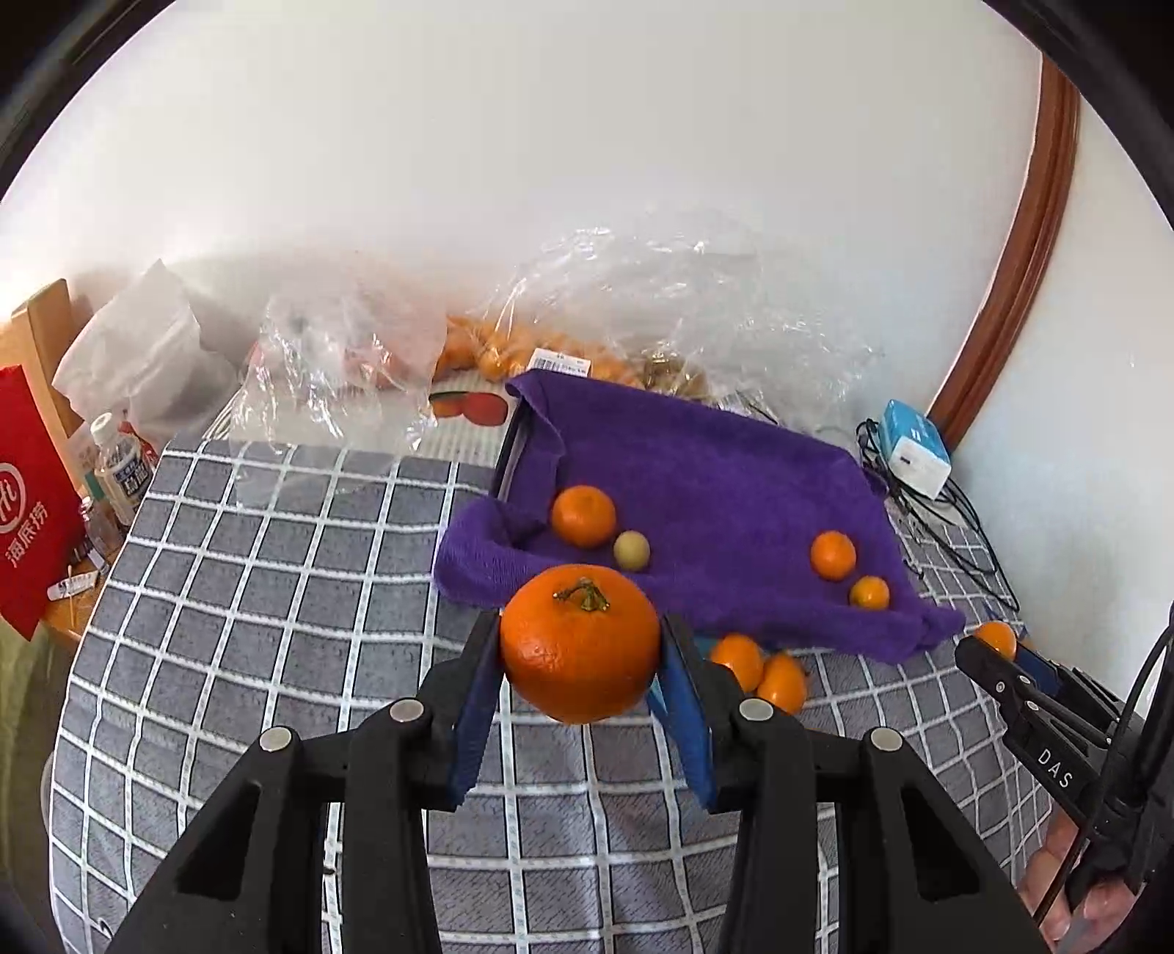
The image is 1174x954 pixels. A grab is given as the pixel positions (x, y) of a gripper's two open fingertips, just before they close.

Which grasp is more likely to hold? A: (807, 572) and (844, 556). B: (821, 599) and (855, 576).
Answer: A

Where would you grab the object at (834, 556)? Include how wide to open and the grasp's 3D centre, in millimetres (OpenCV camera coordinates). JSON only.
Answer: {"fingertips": [[795, 561], [856, 568]], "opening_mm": 67, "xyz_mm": [196, 44, 319]}

